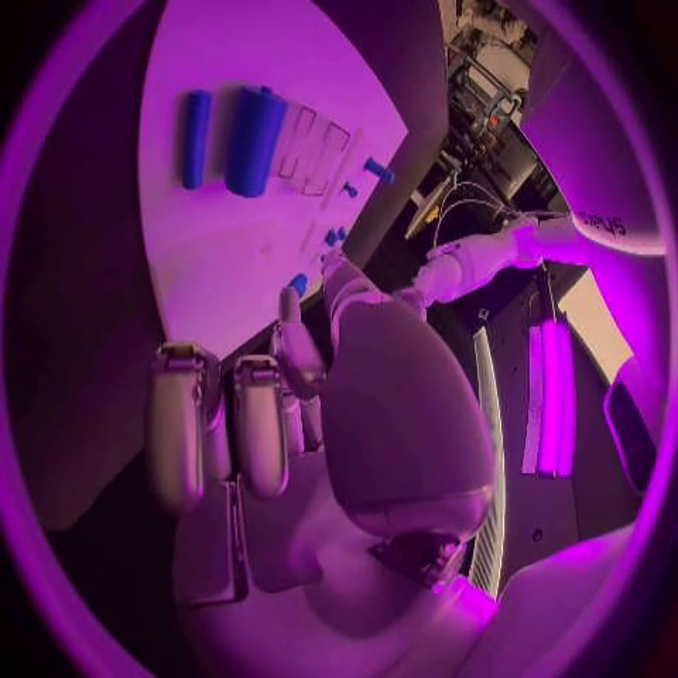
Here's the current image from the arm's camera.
Say the depth of the spot at pixel [326, 133]. In metres, please. 0.137 metres
Which is closest to the camera between the spot at pixel [417, 290] and the spot at pixel [325, 216]? the spot at pixel [325, 216]
i need the depth for the spot at pixel [189, 195]
In metres, please. 0.099 metres
Of the spot at pixel [204, 150] and the spot at pixel [216, 339], which is a longer way from the camera? the spot at pixel [216, 339]
What distance is the spot at pixel [195, 202] from the camera at, in metres? 0.106 metres
Estimate the distance that separates the spot at pixel [189, 195] and the spot at pixel [216, 339]. In metres, please. 0.196 metres
